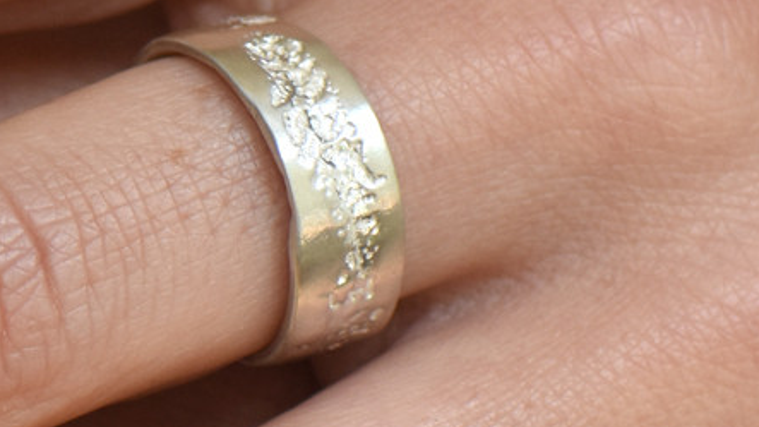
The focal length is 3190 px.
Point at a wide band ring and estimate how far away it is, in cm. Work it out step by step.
Position in the image: (316, 179)
Opposite edges: (259, 19), (367, 338)
Span in pixels = √((367 - 259)² + (338 - 19)²) = 337 px
Real span ≈ 2.0 cm
Distance = focal length · real span / span in pixels = 3190 · 2.0 / 337 = 18.9 cm
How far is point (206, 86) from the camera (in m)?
0.192
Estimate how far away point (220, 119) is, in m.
0.191
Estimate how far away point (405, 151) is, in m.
0.193
